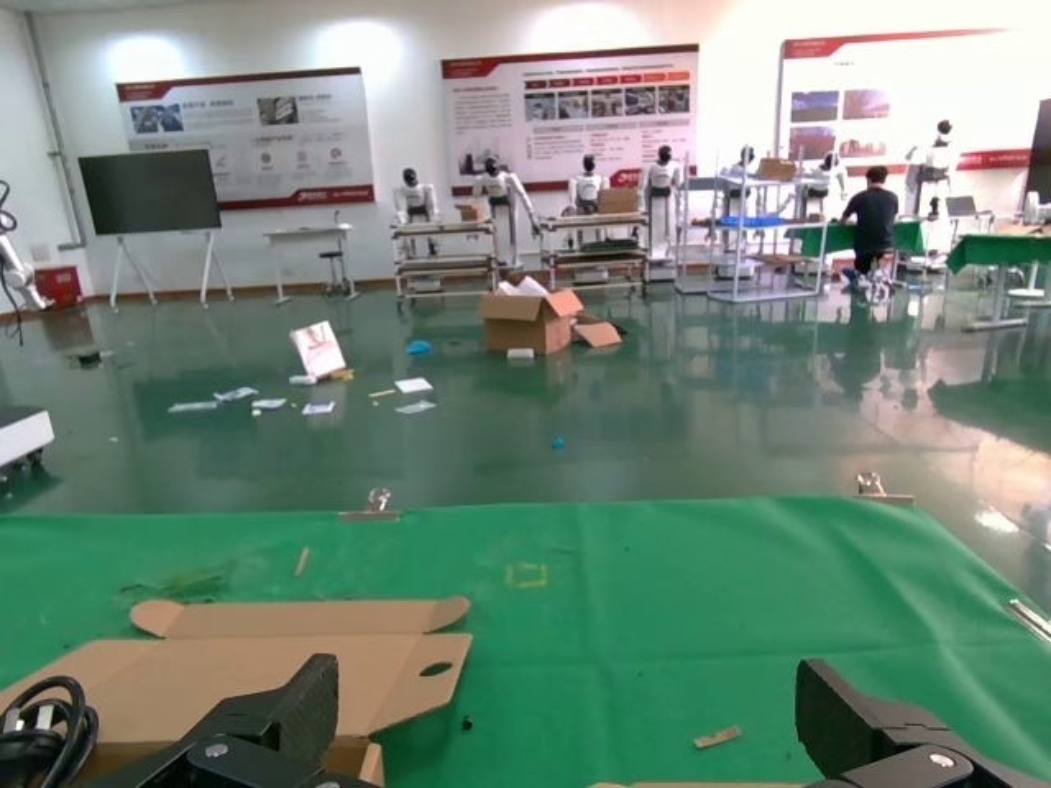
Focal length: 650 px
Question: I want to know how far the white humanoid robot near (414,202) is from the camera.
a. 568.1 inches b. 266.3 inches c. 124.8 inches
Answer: b.

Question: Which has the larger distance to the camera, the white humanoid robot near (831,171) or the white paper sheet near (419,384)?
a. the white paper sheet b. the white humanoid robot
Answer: b.

